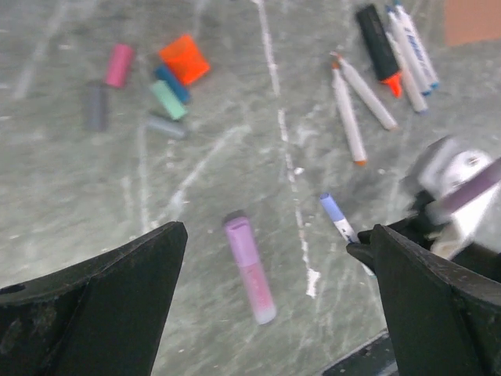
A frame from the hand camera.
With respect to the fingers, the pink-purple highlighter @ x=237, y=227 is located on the left.
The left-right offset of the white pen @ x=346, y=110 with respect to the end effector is 6.1 cm to the right.
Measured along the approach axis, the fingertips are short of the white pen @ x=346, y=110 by 20.5 cm.
